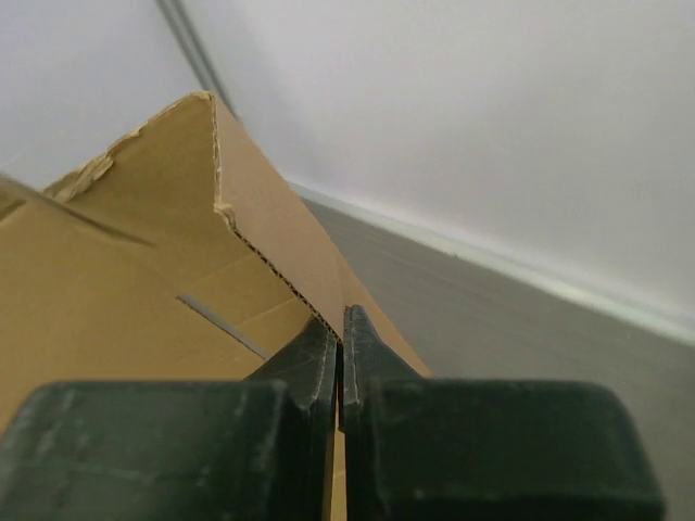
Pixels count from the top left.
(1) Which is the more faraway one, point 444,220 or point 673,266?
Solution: Point 444,220
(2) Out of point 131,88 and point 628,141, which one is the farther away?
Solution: Point 131,88
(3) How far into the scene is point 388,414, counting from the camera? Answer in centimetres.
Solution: About 3.4 cm
